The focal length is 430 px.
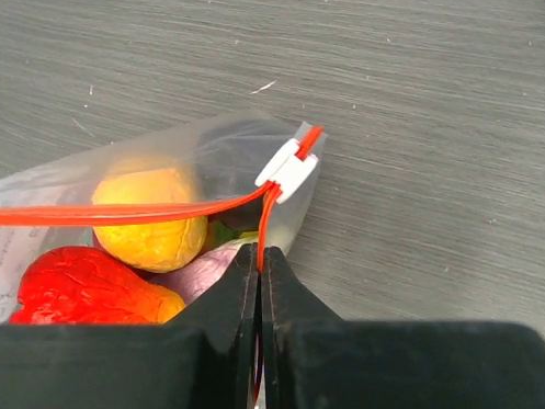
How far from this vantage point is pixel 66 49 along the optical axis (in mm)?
456

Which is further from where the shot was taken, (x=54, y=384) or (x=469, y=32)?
(x=469, y=32)

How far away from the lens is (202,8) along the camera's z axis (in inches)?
16.37

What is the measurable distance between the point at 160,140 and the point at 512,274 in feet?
1.00

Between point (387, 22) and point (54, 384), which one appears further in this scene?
point (387, 22)

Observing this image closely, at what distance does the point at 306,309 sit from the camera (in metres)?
0.09

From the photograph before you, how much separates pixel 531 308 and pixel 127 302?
0.27 meters

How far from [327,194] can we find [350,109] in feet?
0.24

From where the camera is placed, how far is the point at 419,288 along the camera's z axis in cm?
31.9

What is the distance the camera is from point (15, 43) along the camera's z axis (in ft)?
1.57

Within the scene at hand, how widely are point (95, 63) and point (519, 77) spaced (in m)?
0.39

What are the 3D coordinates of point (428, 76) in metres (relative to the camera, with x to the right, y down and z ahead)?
(0.124, -0.102, 0.344)

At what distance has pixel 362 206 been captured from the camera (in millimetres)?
341

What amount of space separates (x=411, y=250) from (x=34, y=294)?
9.89 inches

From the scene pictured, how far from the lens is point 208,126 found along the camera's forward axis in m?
0.39

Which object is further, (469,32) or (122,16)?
(122,16)

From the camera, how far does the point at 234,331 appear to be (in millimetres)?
80

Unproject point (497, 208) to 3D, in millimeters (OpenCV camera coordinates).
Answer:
(163, 3, 314)

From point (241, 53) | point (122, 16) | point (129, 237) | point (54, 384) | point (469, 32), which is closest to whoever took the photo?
point (54, 384)

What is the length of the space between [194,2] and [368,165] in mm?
238

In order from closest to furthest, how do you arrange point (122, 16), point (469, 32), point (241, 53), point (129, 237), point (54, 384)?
point (54, 384) < point (129, 237) < point (469, 32) < point (241, 53) < point (122, 16)

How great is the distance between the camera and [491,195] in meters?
0.32

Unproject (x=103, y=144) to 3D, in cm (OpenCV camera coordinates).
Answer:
(-16.7, -6.0, 42.2)
